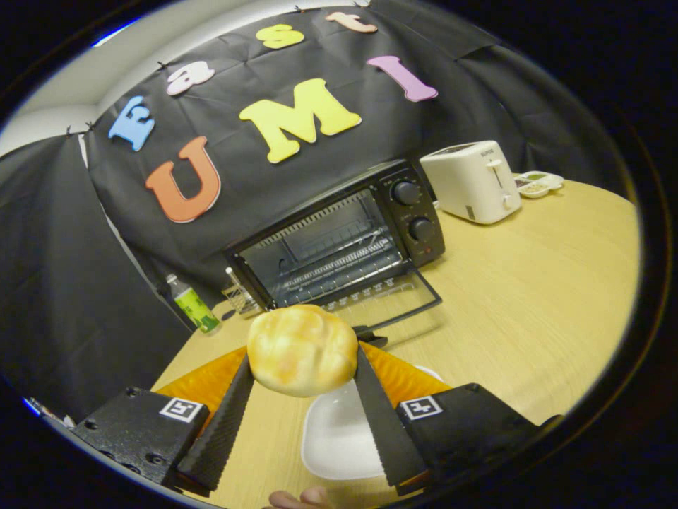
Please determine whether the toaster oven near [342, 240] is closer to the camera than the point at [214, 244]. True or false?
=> true
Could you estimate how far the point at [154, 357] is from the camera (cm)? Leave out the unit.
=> 58.6
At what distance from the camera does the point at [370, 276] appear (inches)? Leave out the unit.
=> 14.3
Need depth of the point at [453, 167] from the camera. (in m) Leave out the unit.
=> 0.351
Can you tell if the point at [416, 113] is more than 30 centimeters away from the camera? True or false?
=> true
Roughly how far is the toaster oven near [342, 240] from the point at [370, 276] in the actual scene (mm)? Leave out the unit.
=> 211
